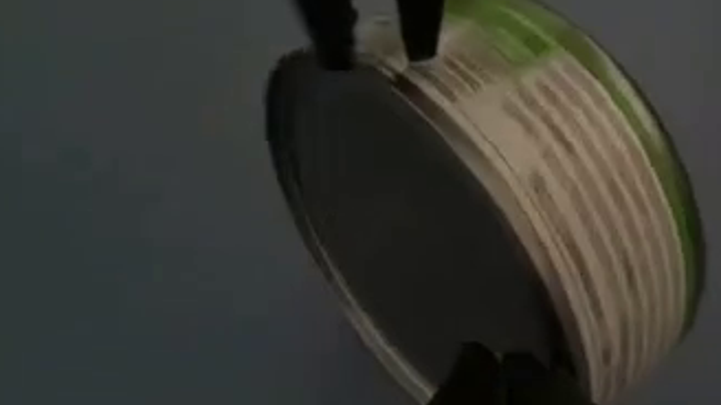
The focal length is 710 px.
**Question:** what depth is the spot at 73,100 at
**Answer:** Depth: 24.9 centimetres.

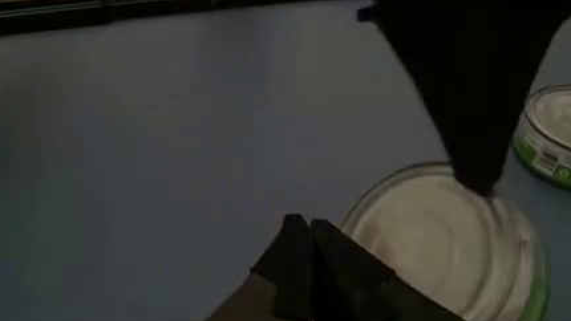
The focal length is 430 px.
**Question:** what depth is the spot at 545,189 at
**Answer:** Depth: 28.7 centimetres.

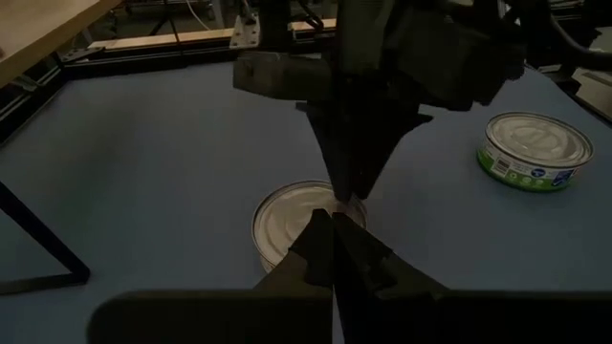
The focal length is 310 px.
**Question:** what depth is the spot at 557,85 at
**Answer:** Depth: 40.8 centimetres.

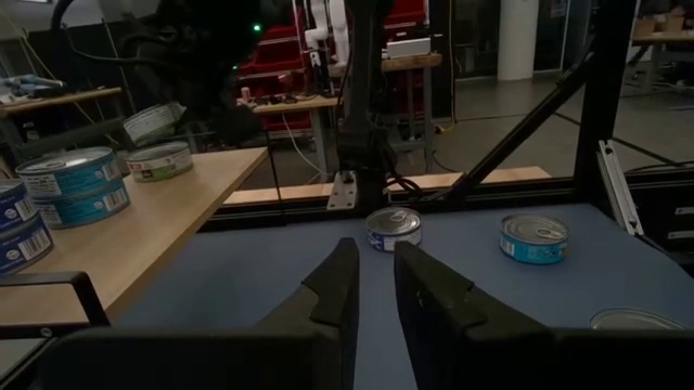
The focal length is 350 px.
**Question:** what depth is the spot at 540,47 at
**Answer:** Depth: 471.0 centimetres.

